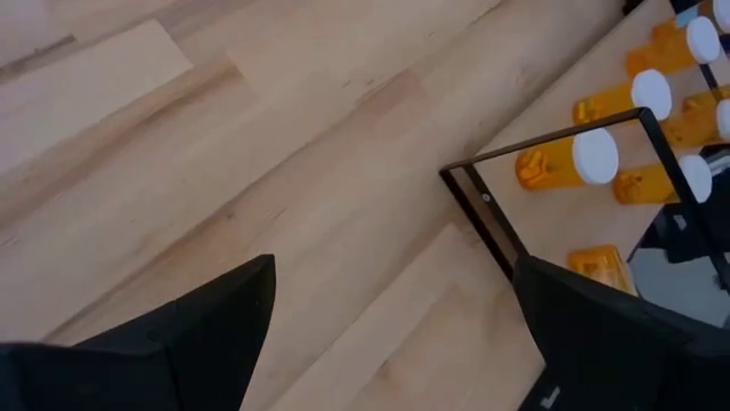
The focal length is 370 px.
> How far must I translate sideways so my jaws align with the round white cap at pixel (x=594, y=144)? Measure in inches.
Right 6.6 in
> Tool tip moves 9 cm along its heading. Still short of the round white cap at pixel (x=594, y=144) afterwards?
Yep
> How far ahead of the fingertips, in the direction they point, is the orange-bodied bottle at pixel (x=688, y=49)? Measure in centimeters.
31.0 cm
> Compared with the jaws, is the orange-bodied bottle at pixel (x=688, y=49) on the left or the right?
Right
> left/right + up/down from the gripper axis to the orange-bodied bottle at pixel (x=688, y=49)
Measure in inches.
Right 12.4 in; up 3.2 in
